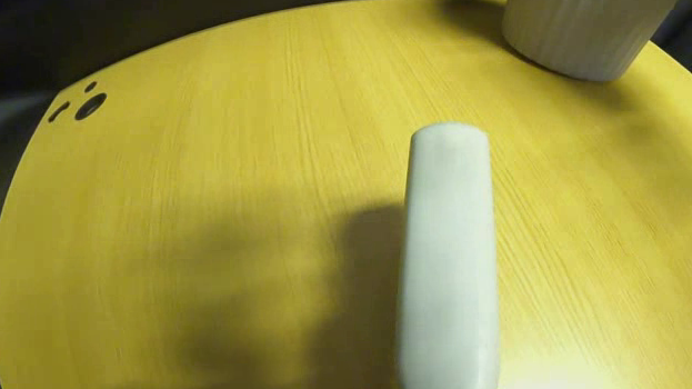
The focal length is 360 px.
[request] Measure the straight-line distance from the white-backed small broom seen at (449, 276) to the yellow wooden desk seen at (199, 199).
[reply] 7.6 in
[request] Compute the depth of the yellow wooden desk seen at (199, 199) in camera coordinates.
[reply] 9.5 in
[request] Find the depth of the white-backed small broom seen at (449, 276).
[reply] 4.3 in
[request] What's the depth to the point at (631, 3)?
[reply] 7.6 in
[request] camera to the point at (639, 108) distance pls
[reply] 11.0 in
[request] the depth at the point at (492, 347)?
[reply] 3.8 in
[request] Estimate the real-world distance between the point at (177, 220) and the point at (492, 347).
[reply] 8.6 in
[request] What's the distance from my viewpoint to the point at (261, 252)?
[reply] 8.5 in
